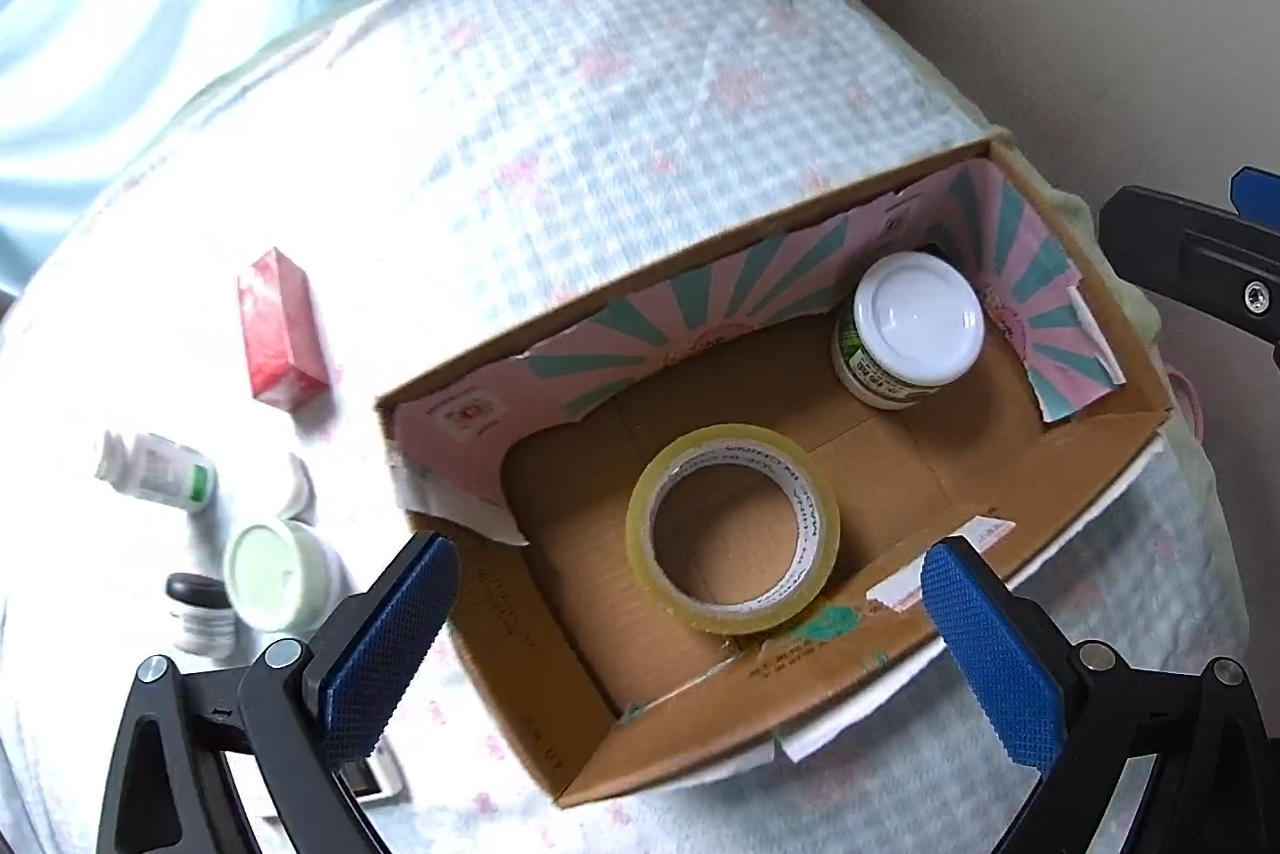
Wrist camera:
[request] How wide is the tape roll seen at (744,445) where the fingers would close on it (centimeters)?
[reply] ~10.0 centimeters
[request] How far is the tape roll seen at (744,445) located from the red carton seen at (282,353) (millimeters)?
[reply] ~289 millimeters
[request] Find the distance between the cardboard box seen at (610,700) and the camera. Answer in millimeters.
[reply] ~256 millimeters
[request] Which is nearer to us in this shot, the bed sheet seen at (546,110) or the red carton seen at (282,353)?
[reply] the red carton
